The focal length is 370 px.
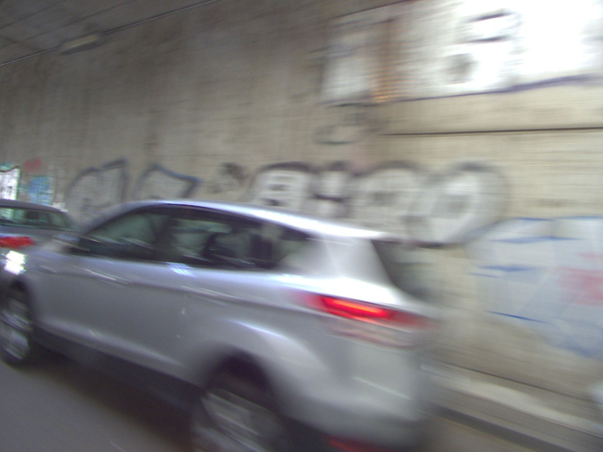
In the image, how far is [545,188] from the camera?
11.7 ft

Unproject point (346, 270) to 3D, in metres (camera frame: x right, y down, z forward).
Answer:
(0.25, 0.24, 2.05)

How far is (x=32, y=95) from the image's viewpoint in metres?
9.82

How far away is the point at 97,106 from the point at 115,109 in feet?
2.26

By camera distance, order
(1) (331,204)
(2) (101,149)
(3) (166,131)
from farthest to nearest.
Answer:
(2) (101,149) > (3) (166,131) > (1) (331,204)

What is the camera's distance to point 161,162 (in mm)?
6783

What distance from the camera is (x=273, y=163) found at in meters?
5.39

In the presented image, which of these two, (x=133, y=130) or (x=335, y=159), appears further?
(x=133, y=130)

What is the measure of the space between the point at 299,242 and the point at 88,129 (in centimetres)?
783

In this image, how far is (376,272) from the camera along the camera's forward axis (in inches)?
79.2

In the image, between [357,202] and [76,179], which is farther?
[76,179]

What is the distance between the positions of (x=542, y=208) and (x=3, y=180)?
41.1 ft

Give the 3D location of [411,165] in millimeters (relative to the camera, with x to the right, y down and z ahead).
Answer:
(1276, -668, 4279)

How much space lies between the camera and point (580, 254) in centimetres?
339

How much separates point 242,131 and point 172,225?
3244 millimetres

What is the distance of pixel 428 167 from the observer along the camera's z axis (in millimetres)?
4189

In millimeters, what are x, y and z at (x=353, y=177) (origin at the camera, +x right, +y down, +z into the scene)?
(654, -588, 4664)

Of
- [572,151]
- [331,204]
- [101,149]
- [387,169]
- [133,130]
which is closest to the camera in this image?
[572,151]

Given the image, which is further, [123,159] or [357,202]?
[123,159]

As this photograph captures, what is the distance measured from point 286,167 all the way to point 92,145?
5146mm

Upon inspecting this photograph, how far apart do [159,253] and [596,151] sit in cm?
392

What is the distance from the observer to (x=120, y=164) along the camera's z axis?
24.7ft

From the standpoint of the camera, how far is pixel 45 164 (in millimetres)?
9187
